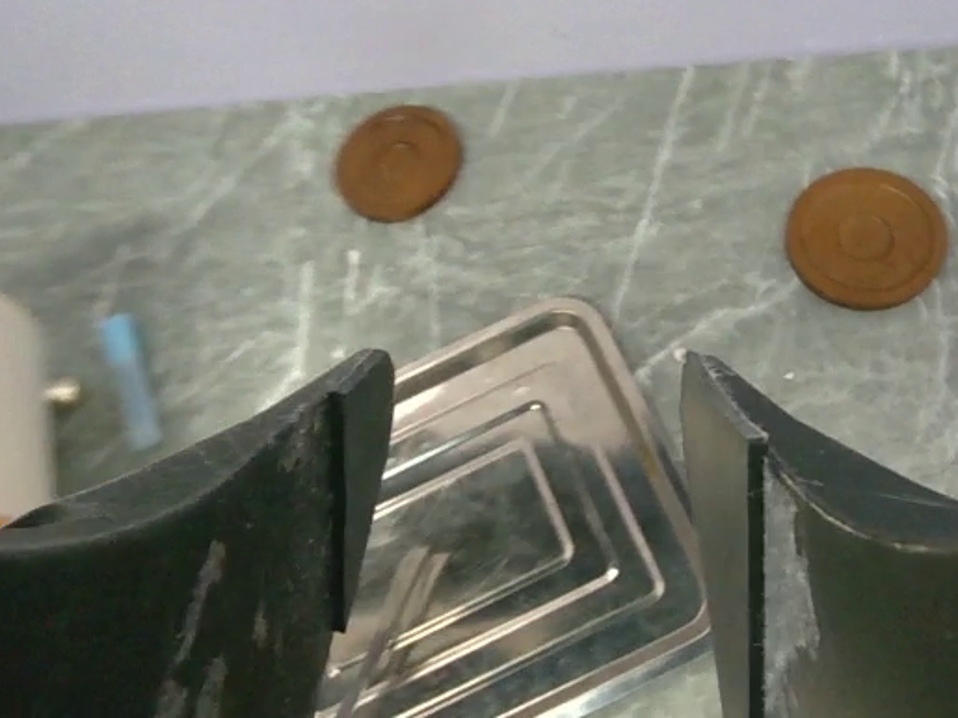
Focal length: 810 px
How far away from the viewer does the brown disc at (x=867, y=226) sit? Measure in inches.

22.9

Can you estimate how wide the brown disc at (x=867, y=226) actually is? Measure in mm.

108

